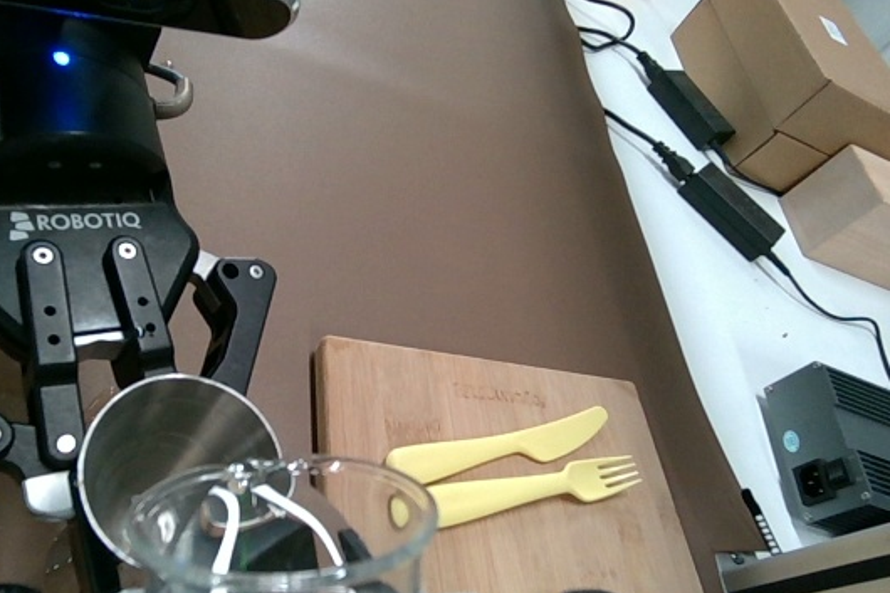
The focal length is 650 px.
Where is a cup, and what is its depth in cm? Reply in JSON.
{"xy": [177, 449], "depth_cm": 18.7}
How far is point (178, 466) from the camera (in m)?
0.190
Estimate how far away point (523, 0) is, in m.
0.775
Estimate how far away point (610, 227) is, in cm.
59.1
